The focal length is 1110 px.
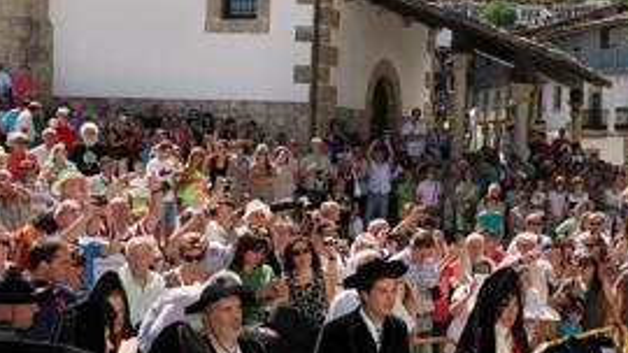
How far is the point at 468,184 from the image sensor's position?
17.1 meters

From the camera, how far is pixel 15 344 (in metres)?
3.42

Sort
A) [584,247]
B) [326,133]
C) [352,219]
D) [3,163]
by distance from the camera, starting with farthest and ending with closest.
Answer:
1. [326,133]
2. [352,219]
3. [3,163]
4. [584,247]

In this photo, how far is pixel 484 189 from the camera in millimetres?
18073

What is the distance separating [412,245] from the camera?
946cm

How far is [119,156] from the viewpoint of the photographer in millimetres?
16915

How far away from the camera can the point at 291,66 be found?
1938 cm

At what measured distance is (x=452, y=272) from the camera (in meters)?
10.3

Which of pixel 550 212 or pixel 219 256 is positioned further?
pixel 550 212

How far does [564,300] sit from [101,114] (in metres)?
12.7

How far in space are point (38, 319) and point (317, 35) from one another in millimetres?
13330

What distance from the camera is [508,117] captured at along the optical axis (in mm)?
24553

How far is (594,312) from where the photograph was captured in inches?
393

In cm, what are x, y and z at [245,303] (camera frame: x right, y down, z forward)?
(-37, 70, 623)

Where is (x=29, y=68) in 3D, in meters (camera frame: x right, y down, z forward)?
(-5.14, -1.98, 20.88)

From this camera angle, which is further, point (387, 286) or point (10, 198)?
point (10, 198)

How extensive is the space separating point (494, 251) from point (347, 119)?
9708 mm

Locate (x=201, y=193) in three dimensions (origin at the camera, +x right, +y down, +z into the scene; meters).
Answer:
(-1.31, 0.20, 13.32)

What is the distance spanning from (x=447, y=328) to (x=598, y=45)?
147 ft

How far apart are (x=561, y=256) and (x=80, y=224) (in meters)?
4.73

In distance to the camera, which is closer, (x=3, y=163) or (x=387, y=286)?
(x=387, y=286)

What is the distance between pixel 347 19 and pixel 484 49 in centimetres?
264

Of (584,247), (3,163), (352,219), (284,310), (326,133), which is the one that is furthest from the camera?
(326,133)
